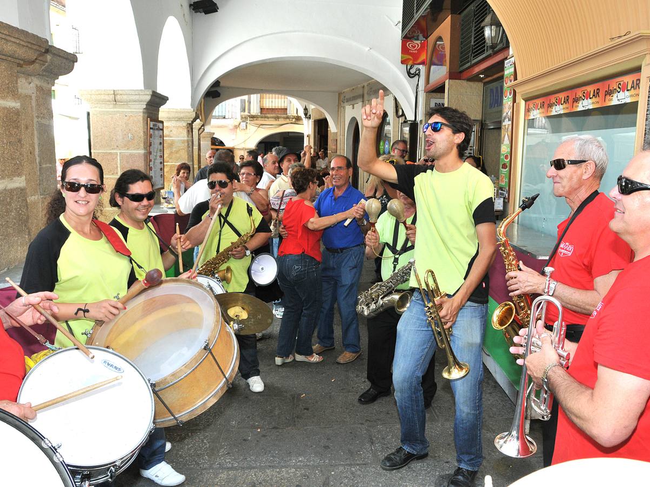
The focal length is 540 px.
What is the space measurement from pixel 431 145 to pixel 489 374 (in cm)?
279

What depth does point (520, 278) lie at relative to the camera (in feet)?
8.54

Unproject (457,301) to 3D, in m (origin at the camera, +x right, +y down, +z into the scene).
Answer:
(0.68, 0.30, 2.78)

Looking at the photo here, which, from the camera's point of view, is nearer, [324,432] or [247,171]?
[324,432]

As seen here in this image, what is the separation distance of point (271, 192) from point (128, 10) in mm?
2832

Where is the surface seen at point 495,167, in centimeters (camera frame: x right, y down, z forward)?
(289, -129, 912)

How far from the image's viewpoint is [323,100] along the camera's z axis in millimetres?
21261

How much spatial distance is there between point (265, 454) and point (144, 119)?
4973 mm

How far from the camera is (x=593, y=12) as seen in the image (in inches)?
168

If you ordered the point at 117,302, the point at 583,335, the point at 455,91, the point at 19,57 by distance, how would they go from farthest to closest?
the point at 455,91 → the point at 19,57 → the point at 117,302 → the point at 583,335

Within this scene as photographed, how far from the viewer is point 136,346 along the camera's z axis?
2.51m

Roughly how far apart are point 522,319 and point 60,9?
33.9 meters

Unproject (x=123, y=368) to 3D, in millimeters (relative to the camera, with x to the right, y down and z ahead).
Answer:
(-777, 483, 2121)

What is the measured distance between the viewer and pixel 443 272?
9.52 ft

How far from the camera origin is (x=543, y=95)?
5.63 m

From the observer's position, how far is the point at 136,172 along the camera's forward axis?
3.52 meters

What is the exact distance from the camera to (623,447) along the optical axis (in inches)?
59.6

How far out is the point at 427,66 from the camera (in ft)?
34.8

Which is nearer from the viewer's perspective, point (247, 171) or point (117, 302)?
point (117, 302)

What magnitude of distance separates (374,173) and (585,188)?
1.10m

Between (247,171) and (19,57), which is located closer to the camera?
(19,57)

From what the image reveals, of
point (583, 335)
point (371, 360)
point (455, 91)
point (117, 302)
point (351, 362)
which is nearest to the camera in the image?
point (583, 335)

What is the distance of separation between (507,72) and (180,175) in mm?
4864
